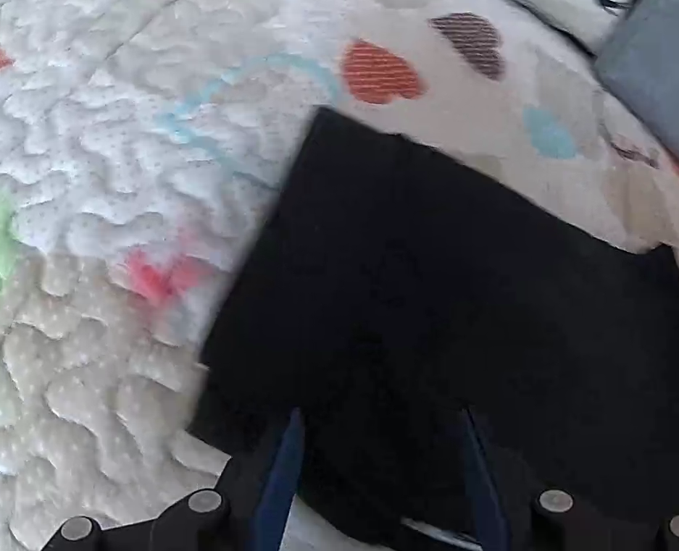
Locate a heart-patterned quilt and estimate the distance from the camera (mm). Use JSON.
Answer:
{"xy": [43, 189], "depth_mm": 141}

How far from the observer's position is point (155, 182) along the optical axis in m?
0.164

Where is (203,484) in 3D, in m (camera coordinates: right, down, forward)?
(-0.045, 0.065, 0.126)

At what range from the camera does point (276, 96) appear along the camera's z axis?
21.0cm

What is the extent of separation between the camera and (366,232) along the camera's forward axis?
0.185 metres

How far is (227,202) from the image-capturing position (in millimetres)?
174

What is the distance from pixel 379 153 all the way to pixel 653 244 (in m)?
0.277

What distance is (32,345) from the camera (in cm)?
12.0

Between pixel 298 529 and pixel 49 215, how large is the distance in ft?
0.467

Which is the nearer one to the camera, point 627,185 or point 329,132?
point 329,132

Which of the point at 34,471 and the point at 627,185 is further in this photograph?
the point at 627,185

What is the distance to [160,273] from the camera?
14.9cm

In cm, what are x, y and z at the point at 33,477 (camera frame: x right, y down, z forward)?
(-9.8, 6.1, 10.5)

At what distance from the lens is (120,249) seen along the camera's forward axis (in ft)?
0.479

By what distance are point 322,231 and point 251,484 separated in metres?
0.115

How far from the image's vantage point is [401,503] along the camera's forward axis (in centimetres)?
14.2

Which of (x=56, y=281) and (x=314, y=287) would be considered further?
(x=314, y=287)

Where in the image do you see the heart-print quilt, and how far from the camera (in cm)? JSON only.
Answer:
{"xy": [20, 159], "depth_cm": 14.0}

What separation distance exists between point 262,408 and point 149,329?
0.046m
